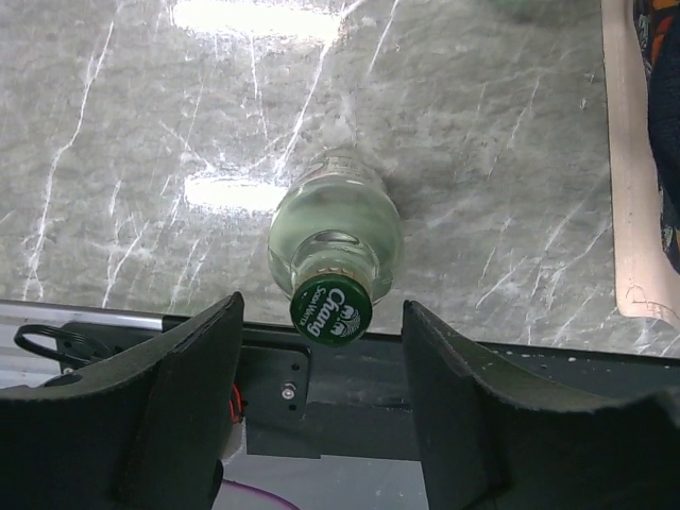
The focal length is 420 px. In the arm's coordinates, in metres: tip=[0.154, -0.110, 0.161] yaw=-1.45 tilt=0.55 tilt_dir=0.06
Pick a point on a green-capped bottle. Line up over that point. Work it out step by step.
Green-capped bottle: pixel (336, 239)
Spot straight below the gripper: (322, 307)
Offset right in the picture ≈ 0.006 m
Offset up in the picture ≈ 0.020 m
Picture right, in the arm's axes = (cos(yaw), sin(yaw)) = (cos(-1.45), sin(-1.45)) = (0.121, -0.993)
Picture up, in the arm's axes = (-sin(yaw), cos(yaw)) = (0.993, 0.121)
Move = offset right × picture right + offset up × picture up = 0.006 × (0.121, -0.993) + 0.020 × (0.993, 0.121) = (0.021, -0.004) m
Goal = tip + move = (0.154, -0.110) + (0.021, -0.004) = (0.175, -0.114) m
Distance to move = √(0.021² + (-0.004)²) = 0.021 m
Lined up before moving (within 0.02 m)? 0.021 ≥ 0.02, so no
